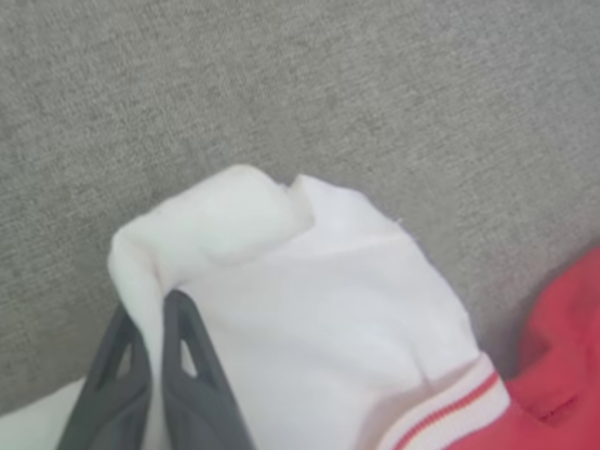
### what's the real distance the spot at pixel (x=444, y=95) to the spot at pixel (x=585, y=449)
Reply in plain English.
It comes to 12.3 centimeters.

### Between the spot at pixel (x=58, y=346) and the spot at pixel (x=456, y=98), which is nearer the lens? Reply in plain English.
Closer: the spot at pixel (x=58, y=346)

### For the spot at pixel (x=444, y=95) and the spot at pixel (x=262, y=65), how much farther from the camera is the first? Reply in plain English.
Depth difference is 2.9 centimeters.

